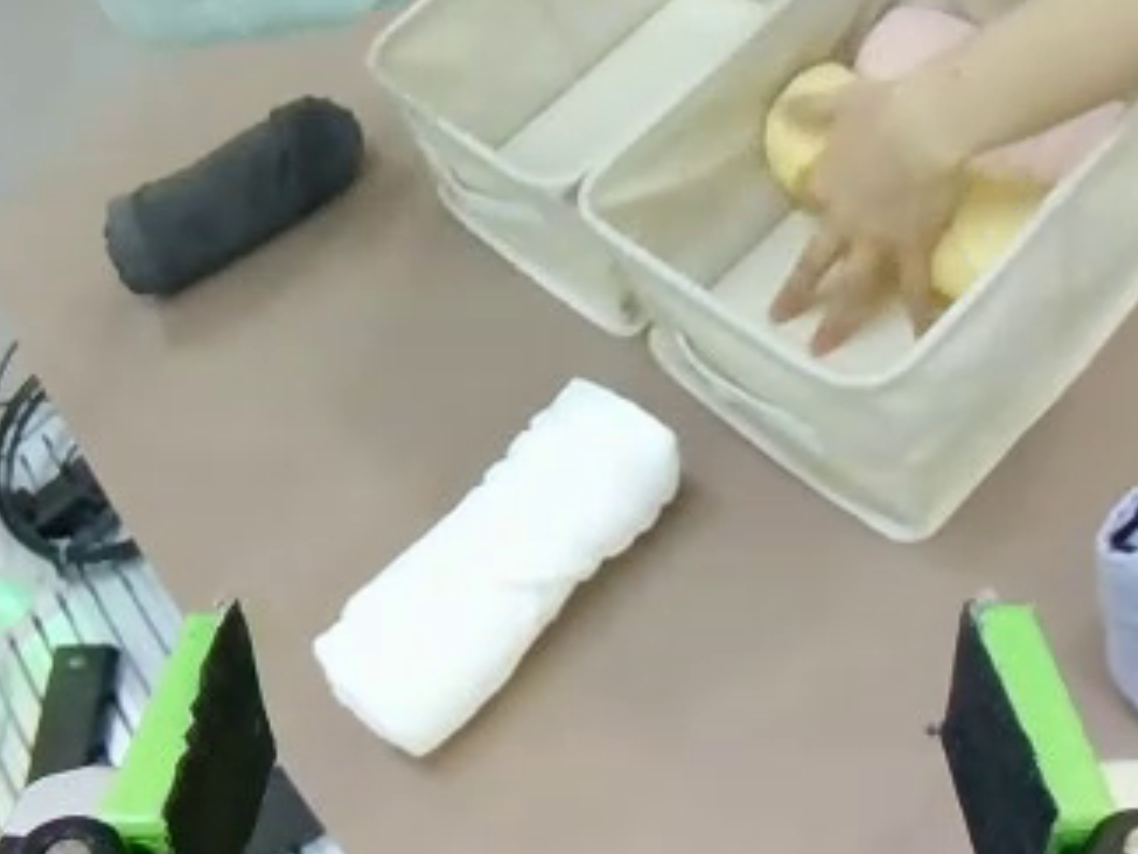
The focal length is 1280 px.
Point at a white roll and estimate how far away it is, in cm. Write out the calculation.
Pixel: (425, 645)
Opposite edges: (357, 712), (651, 417)
Span in the image = √((651 - 357)² + (712 - 417)²) = 416 px
Real span ≈ 21.3 cm
Distance from the camera = focal length · real span / span in the image = 1280 · 21.3 / 416 = 65.5 cm
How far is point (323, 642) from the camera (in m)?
0.640
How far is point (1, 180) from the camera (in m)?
2.834
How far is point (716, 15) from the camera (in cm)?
91.6
